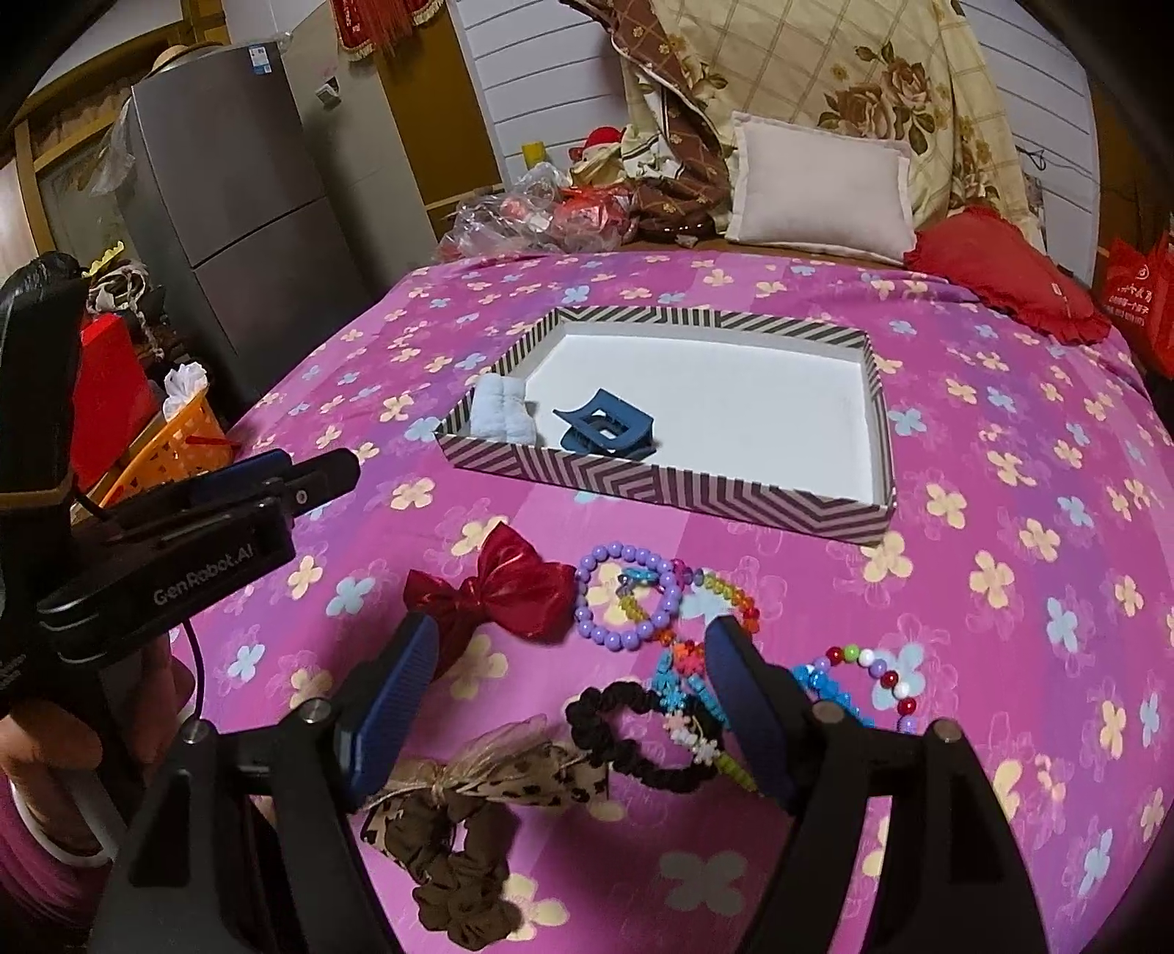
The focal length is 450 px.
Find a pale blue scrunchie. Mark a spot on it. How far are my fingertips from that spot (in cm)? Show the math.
Where the fingertips would meet: pixel (570, 626), depth ≈ 12.9 cm
Pale blue scrunchie: pixel (503, 417), depth ≈ 33.6 cm
Ahead = object depth − fingertip depth = 33.6 − 12.9 = 20.7 cm
Right of the fingertips ≈ -4.9 cm
Down from the fingertips ≈ -10.1 cm
Total distance = √(ahead² + right² + down²) = √(20.7² + (-4.9)² + (-10.1)²) = 23.5 cm
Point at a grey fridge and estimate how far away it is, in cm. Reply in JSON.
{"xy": [243, 212], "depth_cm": 83.4}
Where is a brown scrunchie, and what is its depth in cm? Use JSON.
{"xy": [478, 808], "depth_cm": 16.4}
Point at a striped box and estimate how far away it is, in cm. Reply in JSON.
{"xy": [661, 491], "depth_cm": 27.8}
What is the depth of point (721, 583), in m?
0.236
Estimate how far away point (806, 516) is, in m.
0.235
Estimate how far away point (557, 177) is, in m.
0.879
